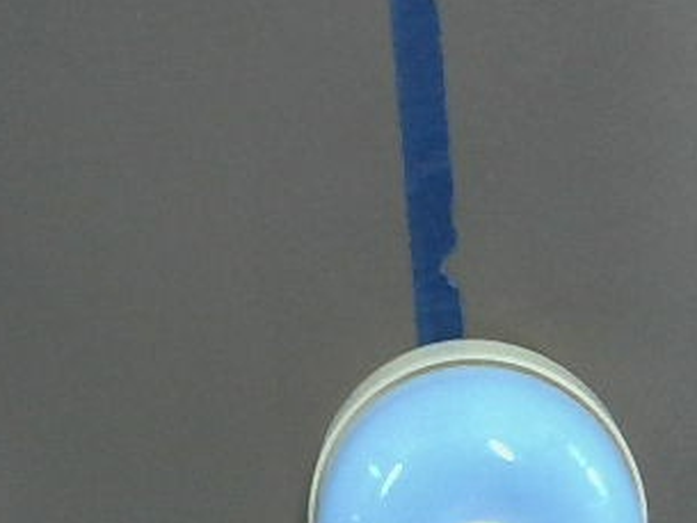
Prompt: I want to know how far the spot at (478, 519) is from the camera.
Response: 0.179m

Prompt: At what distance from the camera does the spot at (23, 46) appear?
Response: 0.221m

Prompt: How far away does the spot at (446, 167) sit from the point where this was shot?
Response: 0.215m

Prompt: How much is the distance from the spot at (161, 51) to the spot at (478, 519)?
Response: 0.113m

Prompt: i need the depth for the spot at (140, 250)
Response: 0.224m

